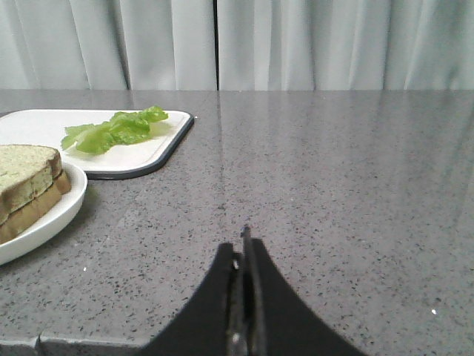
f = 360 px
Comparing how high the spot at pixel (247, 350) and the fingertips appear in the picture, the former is lower.
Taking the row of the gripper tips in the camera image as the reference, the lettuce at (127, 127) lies above it.
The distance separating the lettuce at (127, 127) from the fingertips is 396 millimeters.
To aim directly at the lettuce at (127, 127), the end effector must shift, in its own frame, down.
